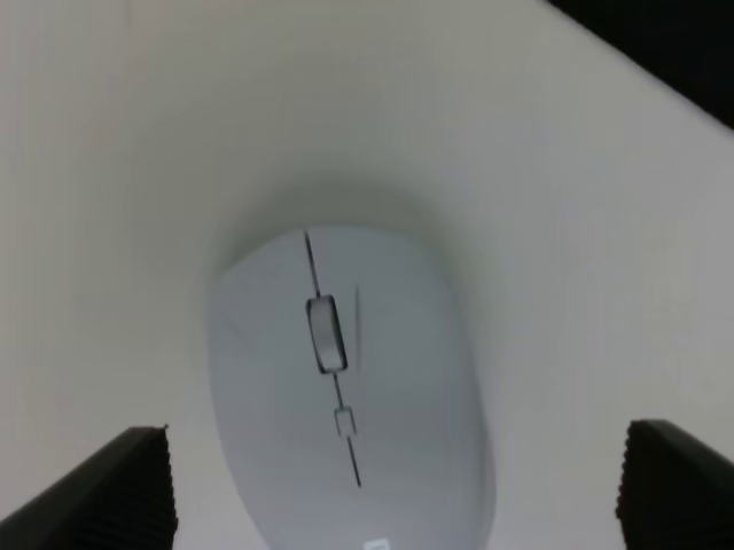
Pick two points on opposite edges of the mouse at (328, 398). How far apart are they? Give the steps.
Physical size ≈ 6.2 cm
Edges: (216, 419), (474, 372)
Size in pixels = √((474 - 216)² + (419 - 372)²) = 262 px
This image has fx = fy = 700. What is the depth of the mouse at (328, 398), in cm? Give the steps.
Depth = focal length · physical size / size in pixels = 700 · 6.2 / 262 = 16.6 cm
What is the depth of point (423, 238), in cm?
16.0
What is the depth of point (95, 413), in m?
0.171
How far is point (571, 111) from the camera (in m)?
0.152
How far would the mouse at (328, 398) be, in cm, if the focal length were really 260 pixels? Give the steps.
Depth = focal length · physical size / size in pixels = 260 · 6.2 / 262 = 6.2 cm
